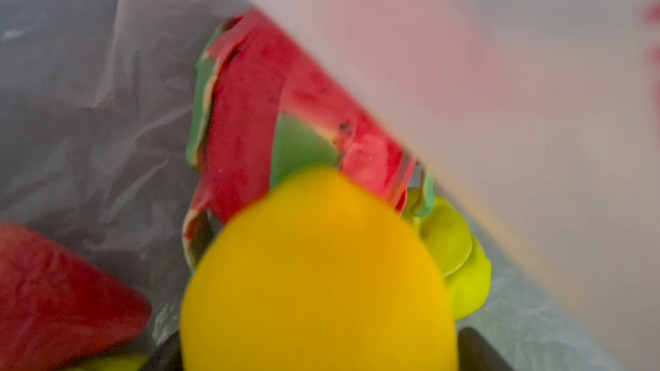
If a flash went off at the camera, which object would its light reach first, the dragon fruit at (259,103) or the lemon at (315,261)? The lemon
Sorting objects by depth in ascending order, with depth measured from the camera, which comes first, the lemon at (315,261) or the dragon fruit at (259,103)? The lemon
